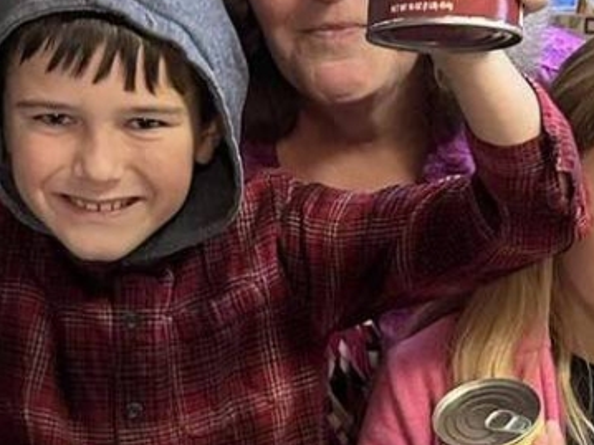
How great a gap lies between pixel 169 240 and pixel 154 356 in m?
0.10

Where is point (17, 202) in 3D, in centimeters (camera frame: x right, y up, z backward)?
(-24, 2, -117)

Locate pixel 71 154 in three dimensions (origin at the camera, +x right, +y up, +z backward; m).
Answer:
(-0.18, 0.05, -1.11)

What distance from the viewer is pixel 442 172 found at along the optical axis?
4.66 ft

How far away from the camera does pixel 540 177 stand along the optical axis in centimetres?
107

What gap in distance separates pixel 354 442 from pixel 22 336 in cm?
38

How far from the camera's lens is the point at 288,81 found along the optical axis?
145 cm

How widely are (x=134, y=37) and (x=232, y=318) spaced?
265 millimetres

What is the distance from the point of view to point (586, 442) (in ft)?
4.38

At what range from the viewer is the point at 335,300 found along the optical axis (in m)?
1.22

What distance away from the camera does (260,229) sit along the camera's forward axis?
123cm

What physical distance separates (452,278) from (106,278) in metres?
0.30

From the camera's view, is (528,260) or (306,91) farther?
(306,91)

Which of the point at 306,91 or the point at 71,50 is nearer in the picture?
the point at 71,50

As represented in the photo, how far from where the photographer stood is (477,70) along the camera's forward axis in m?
1.03

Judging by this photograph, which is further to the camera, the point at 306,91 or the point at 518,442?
the point at 306,91

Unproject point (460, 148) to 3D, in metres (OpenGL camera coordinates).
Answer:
(0.17, 0.08, -1.44)

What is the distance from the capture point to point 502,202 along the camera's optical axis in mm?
1083

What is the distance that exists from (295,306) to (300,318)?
0.01 metres

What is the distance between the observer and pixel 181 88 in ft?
3.72

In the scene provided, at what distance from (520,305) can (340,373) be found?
9.2 inches
